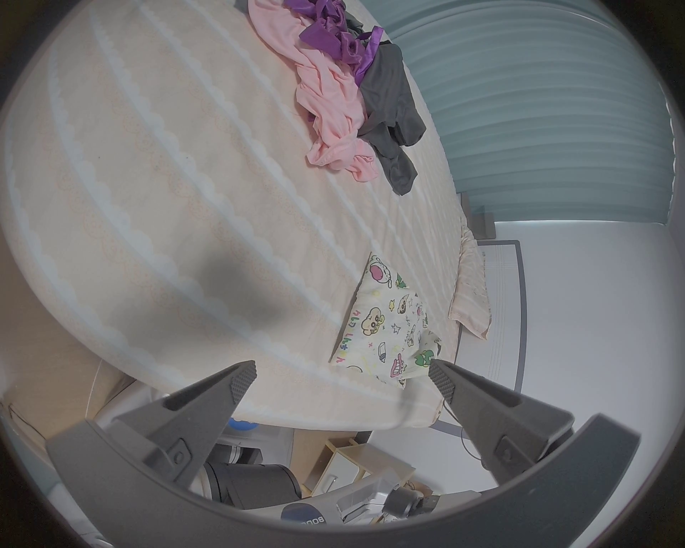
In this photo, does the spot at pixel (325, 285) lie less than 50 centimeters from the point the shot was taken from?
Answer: yes
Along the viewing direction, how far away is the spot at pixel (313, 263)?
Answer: 23.3 centimeters
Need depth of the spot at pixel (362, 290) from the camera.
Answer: 28.7 centimeters
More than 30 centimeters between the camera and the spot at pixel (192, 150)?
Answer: no
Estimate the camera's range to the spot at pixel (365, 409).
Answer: 32.8 centimeters
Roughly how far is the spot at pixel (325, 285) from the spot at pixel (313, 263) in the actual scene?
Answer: 3.6 centimeters
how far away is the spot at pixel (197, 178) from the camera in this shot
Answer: 13.1 centimeters
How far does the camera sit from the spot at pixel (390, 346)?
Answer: 30.2 centimeters
